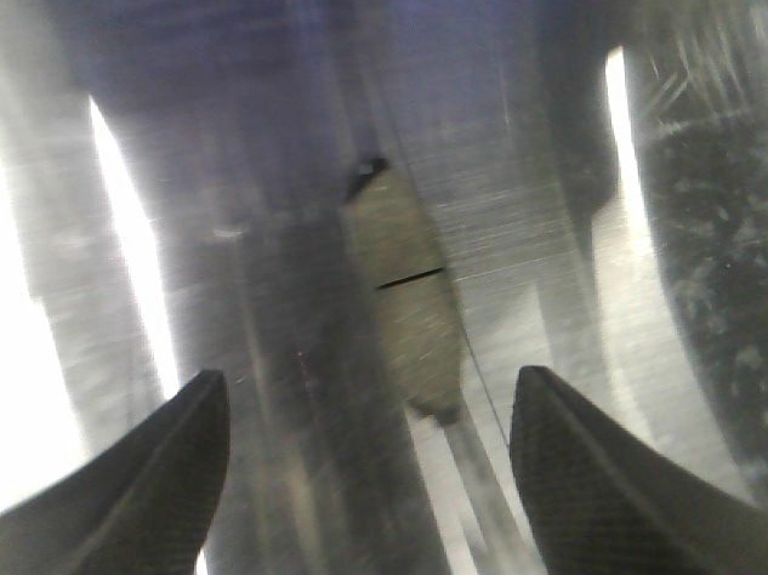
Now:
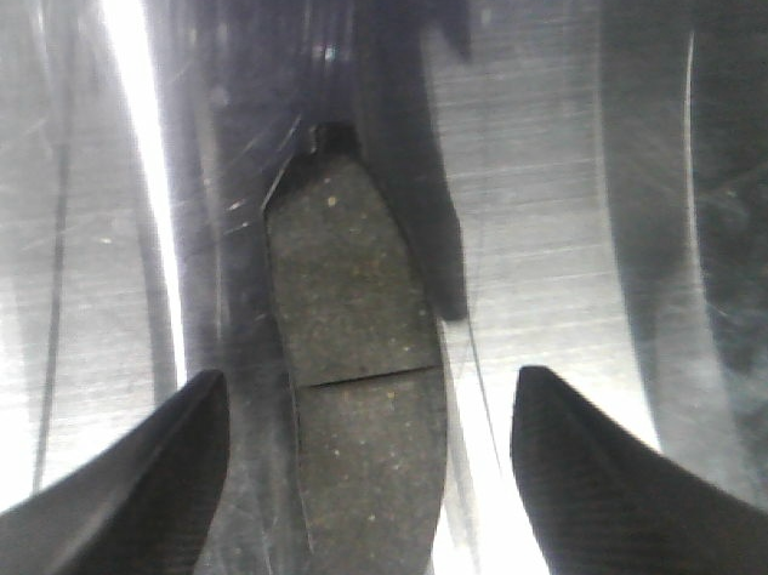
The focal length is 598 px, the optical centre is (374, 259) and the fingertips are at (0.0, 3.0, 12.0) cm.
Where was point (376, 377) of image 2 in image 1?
[414, 277]
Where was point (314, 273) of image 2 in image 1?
[376, 224]
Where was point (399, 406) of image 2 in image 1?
[429, 290]
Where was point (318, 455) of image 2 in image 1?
[388, 324]
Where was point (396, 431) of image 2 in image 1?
[428, 304]
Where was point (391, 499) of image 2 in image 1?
[432, 344]
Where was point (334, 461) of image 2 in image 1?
[397, 326]
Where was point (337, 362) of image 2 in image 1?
[392, 270]
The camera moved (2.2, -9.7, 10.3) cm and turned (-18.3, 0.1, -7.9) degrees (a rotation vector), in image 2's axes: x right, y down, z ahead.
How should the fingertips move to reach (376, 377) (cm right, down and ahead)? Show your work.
In image 1: (414, 277)
Lens distortion: small
With the camera's turn undone = (414, 277) rotated by (18.3, -0.1, 7.9) degrees = (425, 87)
Shift in y = 87 − 377 = -290 px
Pixels from centre = 87 − 259 = -172 px
Depth = (focal length × move down − pixels from centre × move ahead) ÷ shift = (598 × (-9.7) − (-172) × 10.3) ÷ (-290) = (-5800.6 − (-1771.6)) ÷ (-290) = -4029 ÷ (-290) = 13.9 cm
Right of the camera = (x − centre x) × depth ÷ focal length = (376 − 374) × 13.9 ÷ 598 = 0.0 cm
Down from the camera = (y − centre y) × depth ÷ focal length = (377 − 259) × 13.9 ÷ 598 = 2.7 cm
Offset = (right, down, depth) − fingertips = (0.0, 2.7, 13.9) − (0.0, 3.0, 12.0) = (0.0, -0.3, 1.9) cm
Would closing now pinch that exact spot? no
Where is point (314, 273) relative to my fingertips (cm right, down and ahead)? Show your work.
In image 1: (376, 224)
Lens distortion: small
With the camera's turn undone = (376, 224) rotated by (18.3, -0.1, 7.9) degrees = (394, 23)
Shift in y = 23 − 273 = -250 px
Pixels from centre = 23 − 259 = -236 px
Depth = (focal length × move down − pixels from centre × move ahead) ÷ shift = (598 × (-9.7) − (-236) × 10.3) ÷ (-250) = (-5800.6 − (-2430.8)) ÷ (-250) = -3369.8 ÷ (-250) = 13.5 cm
Right of the camera = (x − centre x) × depth ÷ focal length = (314 − 374) × 13.5 ÷ 598 = -1.4 cm
Down from the camera = (y − centre y) × depth ÷ focal length = (273 − 259) × 13.5 ÷ 598 = 0.3 cm
Offset = (right, down, depth) − fingertips = (-1.4, 0.3, 13.5) − (0.0, 3.0, 12.0) = (-1.4, -2.7, 1.5) cm
Would closing now pinch that exact spot? no
